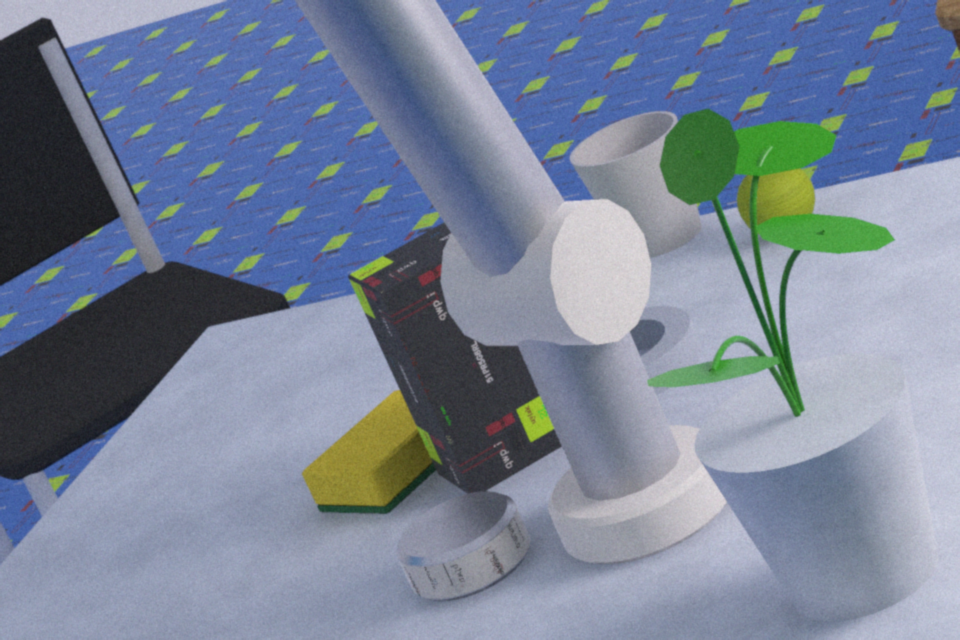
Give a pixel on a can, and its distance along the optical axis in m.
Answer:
(463, 546), 1.788 m

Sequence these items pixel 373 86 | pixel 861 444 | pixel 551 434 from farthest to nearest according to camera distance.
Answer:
1. pixel 551 434
2. pixel 373 86
3. pixel 861 444

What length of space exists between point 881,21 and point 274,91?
174.3 centimetres

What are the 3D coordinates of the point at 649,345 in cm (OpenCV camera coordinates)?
(12.5, 1.9, 204.5)

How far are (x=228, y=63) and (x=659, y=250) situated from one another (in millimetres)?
4689

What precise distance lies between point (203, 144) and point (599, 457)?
179.26 inches

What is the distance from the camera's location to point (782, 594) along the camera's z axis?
5.385 ft

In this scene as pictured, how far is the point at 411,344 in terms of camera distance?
6.203 ft

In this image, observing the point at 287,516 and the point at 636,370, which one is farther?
the point at 287,516

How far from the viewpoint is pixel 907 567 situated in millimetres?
1575

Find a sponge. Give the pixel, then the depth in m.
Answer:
[371, 463], 1.967 m

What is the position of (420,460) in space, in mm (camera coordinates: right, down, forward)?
(-43, 101, 1989)

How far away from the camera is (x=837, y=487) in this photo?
1.53 m

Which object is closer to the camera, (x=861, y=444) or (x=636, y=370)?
(x=861, y=444)

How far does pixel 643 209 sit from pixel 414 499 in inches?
13.67

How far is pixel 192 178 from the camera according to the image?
6.01 m

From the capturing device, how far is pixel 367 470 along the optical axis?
1.96m

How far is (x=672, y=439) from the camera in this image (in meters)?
1.77

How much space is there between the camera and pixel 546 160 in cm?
518.5
